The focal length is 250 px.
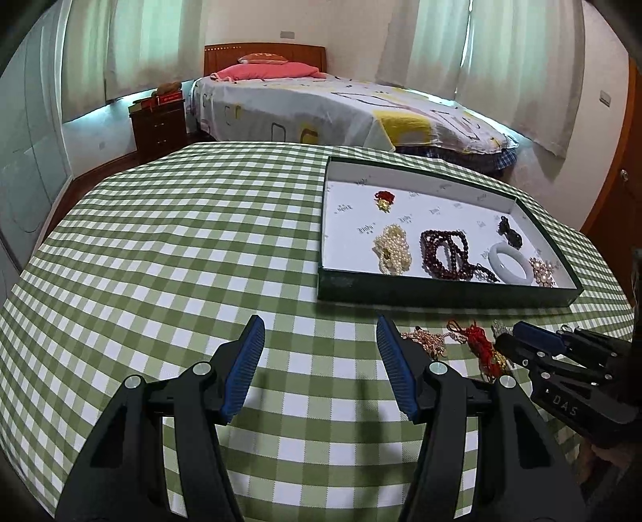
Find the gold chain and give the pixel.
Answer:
(425, 339)

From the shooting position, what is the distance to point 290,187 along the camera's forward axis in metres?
0.313

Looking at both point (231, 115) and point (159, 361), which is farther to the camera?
point (231, 115)

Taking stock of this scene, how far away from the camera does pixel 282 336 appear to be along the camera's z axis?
163 mm

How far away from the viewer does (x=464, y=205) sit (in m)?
0.329

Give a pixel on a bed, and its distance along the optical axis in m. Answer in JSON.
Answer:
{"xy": [341, 109], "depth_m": 0.534}

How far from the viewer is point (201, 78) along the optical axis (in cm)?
151.8

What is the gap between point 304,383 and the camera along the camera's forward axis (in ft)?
0.461

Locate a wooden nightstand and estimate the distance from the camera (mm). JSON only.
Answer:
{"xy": [159, 125], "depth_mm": 1418}

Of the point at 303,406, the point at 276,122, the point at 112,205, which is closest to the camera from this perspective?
the point at 303,406

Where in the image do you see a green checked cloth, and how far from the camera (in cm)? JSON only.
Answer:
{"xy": [181, 249], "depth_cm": 21.5}

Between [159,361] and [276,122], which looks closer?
[159,361]

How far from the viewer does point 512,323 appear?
17.9 centimetres

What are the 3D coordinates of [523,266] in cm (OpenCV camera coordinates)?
(25.6, 0.9, 23.6)

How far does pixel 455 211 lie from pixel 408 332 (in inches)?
8.72

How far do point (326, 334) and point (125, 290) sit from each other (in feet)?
0.596

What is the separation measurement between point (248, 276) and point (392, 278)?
115 millimetres

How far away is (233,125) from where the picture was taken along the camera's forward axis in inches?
42.08

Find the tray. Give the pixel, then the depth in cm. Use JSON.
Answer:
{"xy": [441, 295], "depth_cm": 17.7}

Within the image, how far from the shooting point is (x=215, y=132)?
52.57 inches

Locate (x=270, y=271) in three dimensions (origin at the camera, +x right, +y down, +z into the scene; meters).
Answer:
(-0.043, 0.011, 0.205)

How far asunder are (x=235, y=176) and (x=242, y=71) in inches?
73.45

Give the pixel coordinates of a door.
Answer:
(618, 193)
